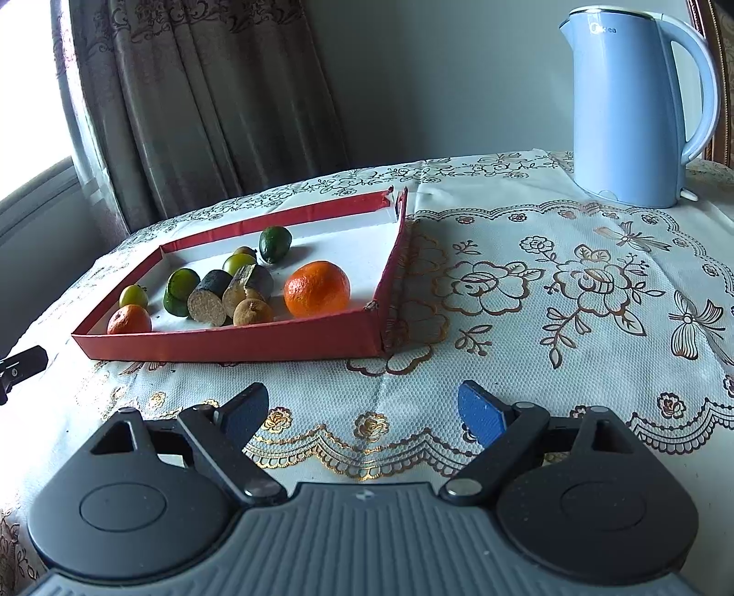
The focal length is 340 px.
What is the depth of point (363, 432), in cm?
15.7
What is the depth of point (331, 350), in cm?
19.5
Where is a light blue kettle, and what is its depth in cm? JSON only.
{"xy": [633, 151], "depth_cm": 25.1}
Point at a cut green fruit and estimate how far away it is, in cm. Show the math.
Position in the image: (276, 239)
Edges: (259, 244), (290, 246)
Size in pixels = √((290 − 259)² + (246 − 244)²) = 31 px
True size ≈ 3.0 cm
Distance = focal length × true size / size in pixels = 340 × 3.0 / 31 = 32.9 cm
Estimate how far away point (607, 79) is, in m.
0.232
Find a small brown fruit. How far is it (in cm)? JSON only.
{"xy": [251, 311], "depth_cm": 21.9}
